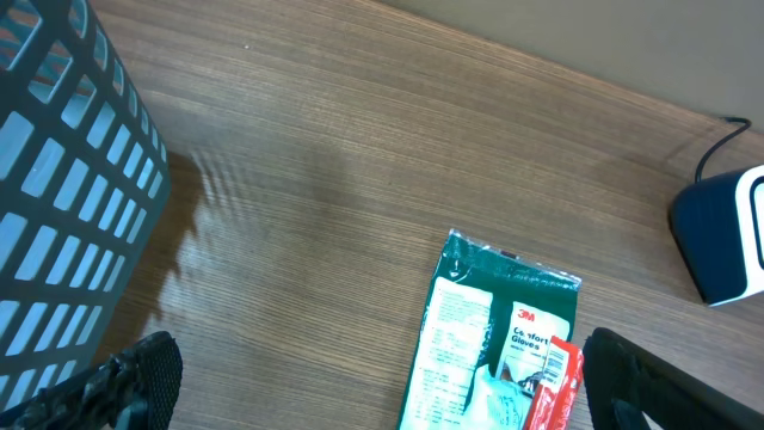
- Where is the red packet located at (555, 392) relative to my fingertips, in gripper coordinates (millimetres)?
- right 148 mm, down 207 mm, forward 158 mm
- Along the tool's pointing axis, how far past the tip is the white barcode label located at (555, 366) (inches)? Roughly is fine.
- 7 in
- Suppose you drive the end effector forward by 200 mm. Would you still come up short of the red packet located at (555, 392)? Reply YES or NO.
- NO
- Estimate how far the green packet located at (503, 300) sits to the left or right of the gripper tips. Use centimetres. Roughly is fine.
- right 11 cm
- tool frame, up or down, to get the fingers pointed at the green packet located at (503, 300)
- down
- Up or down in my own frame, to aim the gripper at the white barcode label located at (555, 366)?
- down
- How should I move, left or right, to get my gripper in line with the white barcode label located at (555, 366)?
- right
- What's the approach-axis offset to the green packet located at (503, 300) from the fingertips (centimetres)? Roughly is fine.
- 21 cm
